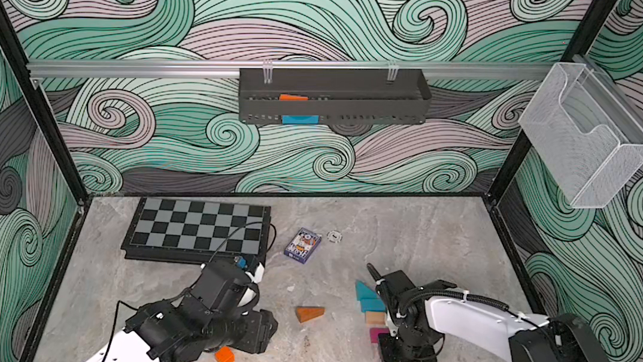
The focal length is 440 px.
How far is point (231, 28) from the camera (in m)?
0.923
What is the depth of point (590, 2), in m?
0.874
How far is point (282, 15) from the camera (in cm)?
89.7
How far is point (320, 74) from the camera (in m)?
0.964
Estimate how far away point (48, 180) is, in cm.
111.3
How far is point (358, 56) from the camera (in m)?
0.970
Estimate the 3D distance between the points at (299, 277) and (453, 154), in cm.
55.3
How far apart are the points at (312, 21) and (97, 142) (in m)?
0.641
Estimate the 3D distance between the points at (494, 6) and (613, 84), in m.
0.277
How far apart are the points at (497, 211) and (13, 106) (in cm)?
128.7
